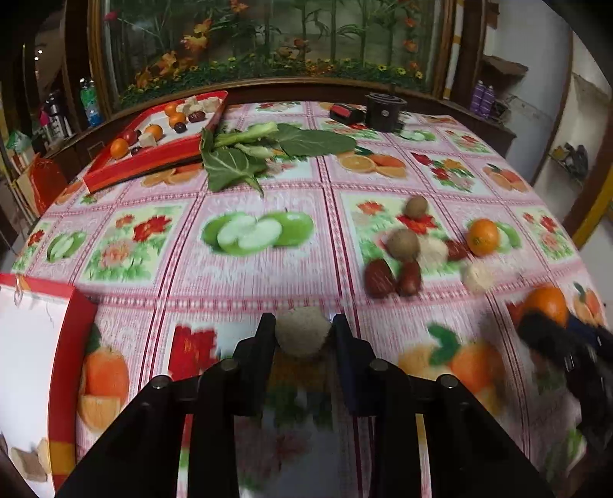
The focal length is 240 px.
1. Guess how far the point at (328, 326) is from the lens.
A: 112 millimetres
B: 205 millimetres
A
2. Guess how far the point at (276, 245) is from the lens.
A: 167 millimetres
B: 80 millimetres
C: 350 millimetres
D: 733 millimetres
A
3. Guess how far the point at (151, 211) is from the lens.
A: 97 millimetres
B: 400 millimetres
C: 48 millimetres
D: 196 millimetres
D
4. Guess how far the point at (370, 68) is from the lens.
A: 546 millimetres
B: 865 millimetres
B
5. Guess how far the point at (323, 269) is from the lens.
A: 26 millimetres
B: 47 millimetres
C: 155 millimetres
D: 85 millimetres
C
